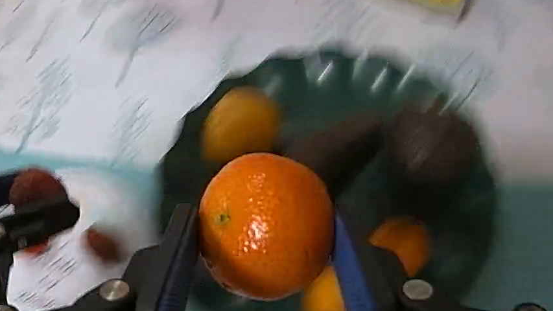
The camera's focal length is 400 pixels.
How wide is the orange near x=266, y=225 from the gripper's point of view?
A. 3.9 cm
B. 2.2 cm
A. 3.9 cm
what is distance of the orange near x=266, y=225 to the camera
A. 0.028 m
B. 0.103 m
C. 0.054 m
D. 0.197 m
B. 0.103 m
